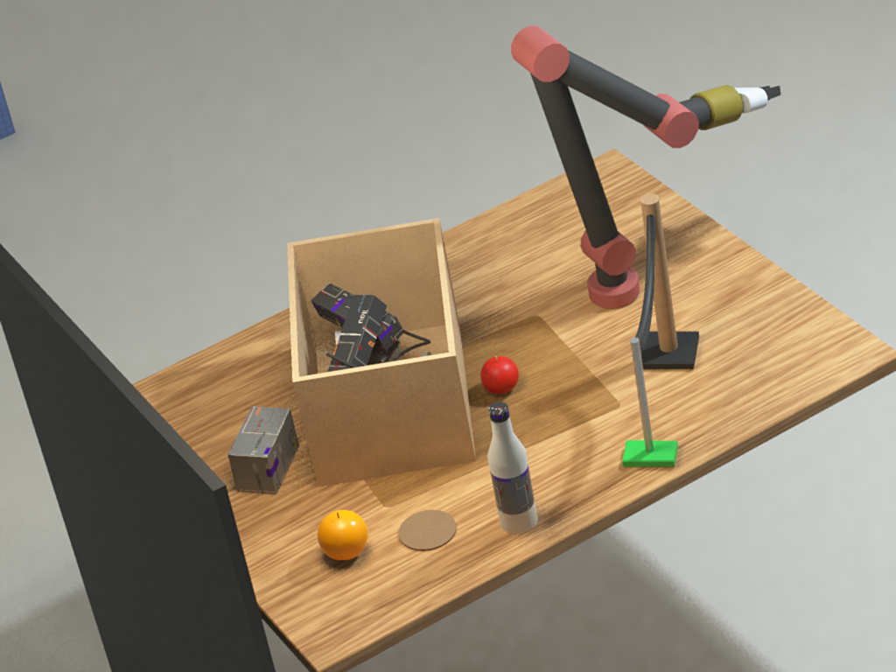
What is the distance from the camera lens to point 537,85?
4380 mm

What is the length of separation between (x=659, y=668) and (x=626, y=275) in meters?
0.763

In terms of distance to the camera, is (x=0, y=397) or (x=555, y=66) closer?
(x=555, y=66)

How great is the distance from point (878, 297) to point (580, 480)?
1.562 m

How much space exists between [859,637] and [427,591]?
108.5 cm

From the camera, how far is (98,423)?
421.3 centimetres

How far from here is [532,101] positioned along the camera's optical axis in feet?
21.270

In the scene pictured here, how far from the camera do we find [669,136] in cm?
446.7

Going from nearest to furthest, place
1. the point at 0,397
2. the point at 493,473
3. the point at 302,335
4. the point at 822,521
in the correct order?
1. the point at 493,473
2. the point at 302,335
3. the point at 822,521
4. the point at 0,397

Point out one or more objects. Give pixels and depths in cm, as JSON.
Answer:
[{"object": "bottle", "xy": [510, 474], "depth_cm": 417.7}]

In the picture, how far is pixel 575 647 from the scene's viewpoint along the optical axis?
5.013 meters

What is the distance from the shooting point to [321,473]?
4.397 meters

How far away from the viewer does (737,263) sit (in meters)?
4.715

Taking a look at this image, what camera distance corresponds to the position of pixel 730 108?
4.541 meters

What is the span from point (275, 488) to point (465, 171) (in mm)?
2017

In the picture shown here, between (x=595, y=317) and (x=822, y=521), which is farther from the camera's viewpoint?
(x=822, y=521)

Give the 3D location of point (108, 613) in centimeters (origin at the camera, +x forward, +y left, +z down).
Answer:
(479.3, 59.7, 48.9)

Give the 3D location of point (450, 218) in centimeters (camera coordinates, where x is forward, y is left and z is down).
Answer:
(615.5, -0.5, -26.6)
